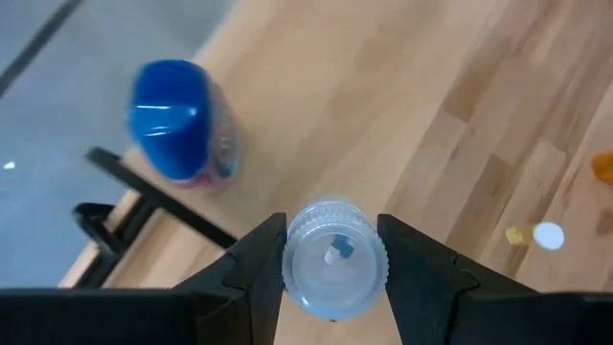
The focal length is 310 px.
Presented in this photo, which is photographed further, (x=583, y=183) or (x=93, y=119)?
(x=93, y=119)

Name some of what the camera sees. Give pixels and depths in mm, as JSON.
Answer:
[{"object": "ribbed white cap", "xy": [333, 259], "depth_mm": 92}]

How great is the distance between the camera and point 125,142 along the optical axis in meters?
1.285

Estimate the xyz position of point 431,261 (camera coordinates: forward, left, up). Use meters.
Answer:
(0.071, -0.028, -0.020)

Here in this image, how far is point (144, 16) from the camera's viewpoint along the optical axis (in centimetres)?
138.6

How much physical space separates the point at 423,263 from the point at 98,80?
1.636m

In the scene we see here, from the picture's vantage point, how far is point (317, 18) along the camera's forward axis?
0.266m

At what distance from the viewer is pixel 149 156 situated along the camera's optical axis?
161 mm

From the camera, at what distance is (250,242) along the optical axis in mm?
80

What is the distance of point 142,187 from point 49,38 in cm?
169.2

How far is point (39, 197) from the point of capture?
1258mm

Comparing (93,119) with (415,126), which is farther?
(93,119)

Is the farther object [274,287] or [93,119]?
[93,119]

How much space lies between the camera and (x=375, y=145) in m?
0.243

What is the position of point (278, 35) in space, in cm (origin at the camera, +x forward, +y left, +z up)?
(26.3, 2.6, 11.8)

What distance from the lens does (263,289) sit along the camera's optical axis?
0.219ft

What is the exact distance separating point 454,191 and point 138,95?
0.357 m

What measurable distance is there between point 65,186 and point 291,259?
153.7 centimetres
